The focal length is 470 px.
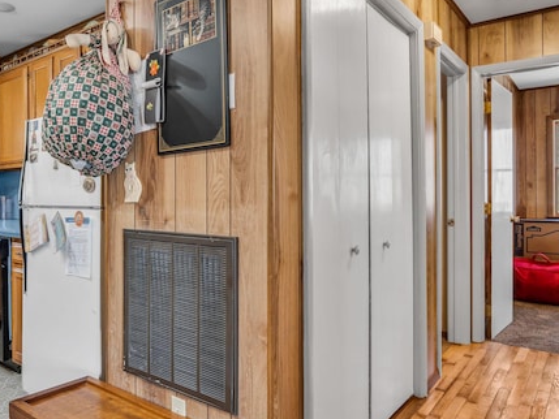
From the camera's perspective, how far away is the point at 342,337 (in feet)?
6.21

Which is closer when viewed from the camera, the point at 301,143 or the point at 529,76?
the point at 301,143

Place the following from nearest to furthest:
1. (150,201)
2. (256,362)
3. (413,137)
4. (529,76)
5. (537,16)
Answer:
1. (256,362)
2. (150,201)
3. (413,137)
4. (537,16)
5. (529,76)

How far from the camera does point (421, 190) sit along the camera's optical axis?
2639 mm

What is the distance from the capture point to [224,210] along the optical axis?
5.10 ft

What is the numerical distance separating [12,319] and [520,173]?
5956 mm

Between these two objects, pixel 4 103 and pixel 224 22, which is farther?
pixel 4 103

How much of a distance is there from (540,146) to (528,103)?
568 mm

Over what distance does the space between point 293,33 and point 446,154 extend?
2.40 metres

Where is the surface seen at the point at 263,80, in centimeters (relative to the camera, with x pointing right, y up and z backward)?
(-5, 41, -146)

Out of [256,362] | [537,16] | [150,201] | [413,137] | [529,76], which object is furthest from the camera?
[529,76]

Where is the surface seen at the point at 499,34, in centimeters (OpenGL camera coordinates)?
(162, 131, -369)

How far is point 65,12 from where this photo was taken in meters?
3.35

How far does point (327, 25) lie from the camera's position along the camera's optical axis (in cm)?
181

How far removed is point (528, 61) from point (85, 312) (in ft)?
11.3

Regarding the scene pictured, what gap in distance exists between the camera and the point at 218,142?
1.56 meters

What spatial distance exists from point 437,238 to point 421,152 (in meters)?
0.60

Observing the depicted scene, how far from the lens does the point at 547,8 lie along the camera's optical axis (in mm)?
3522

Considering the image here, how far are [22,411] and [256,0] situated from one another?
1.65 metres

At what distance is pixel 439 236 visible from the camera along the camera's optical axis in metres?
2.97

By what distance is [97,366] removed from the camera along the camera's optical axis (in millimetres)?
1982

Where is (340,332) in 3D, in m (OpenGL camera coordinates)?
(0.23, -0.49, -1.88)

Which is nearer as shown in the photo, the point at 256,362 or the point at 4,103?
the point at 256,362
